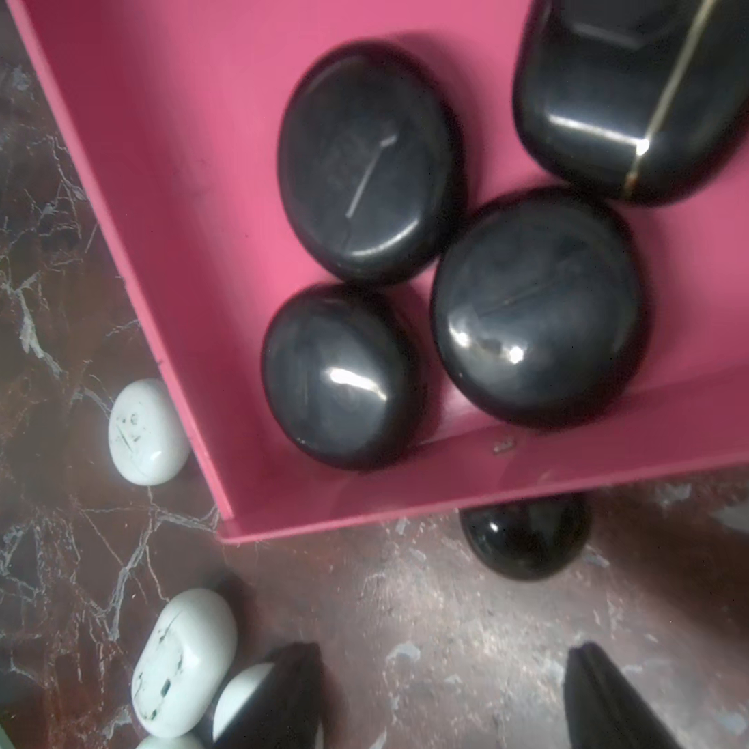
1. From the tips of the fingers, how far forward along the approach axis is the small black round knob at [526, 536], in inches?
0.6 inches
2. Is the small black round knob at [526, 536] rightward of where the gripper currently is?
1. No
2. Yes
2
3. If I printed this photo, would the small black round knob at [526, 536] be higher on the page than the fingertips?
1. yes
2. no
1
